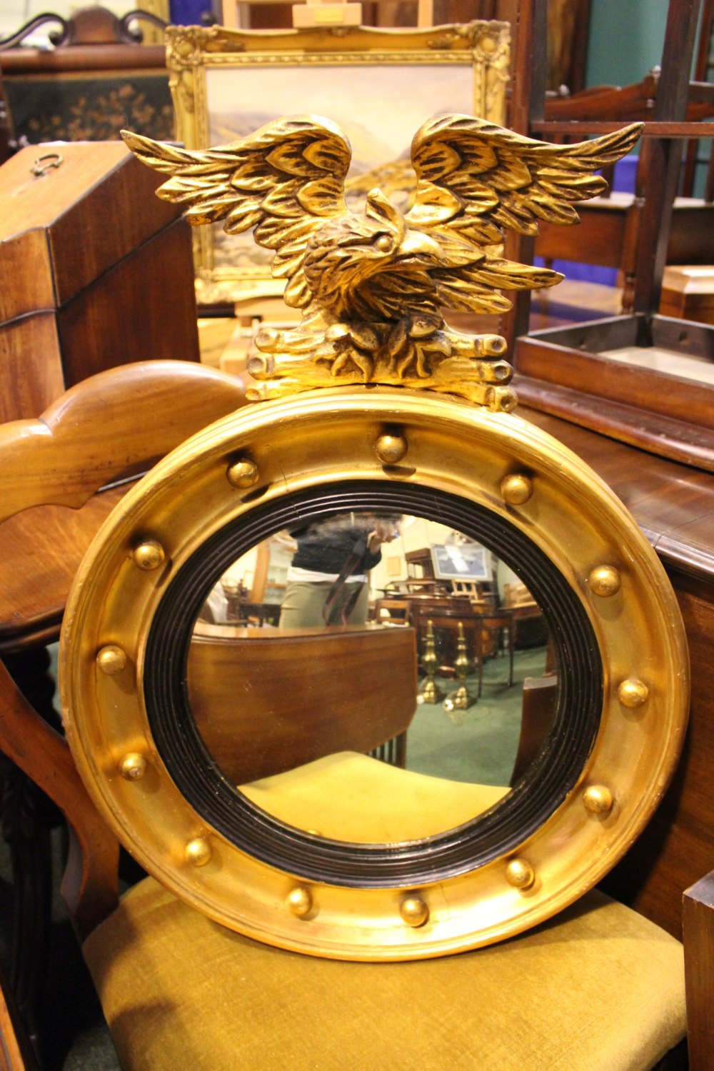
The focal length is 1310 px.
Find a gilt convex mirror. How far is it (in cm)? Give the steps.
Position in the image: (377, 463)
Endpoints: (364, 957), (422, 128)
Span in pixels = sqrt((422 - 364)**2 + (957 - 128)**2) = 831 px
True span ~ 68.2 cm
Depth = focal length * true span / span in pixels = 1310 * 68.2 / 831 = 107.5 cm
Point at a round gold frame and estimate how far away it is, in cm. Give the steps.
Position in the image: (398, 456)
Endpoints: (64, 632), (685, 696)
Span in pixels = sqrt((685 - 64)**2 + (696 - 632)**2) = 624 px
True span ~ 50.9 cm
Depth = focal length * true span / span in pixels = 1310 * 50.9 / 624 = 106.9 cm
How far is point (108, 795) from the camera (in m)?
1.10
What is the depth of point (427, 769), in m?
1.14
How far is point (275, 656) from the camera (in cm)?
111.8
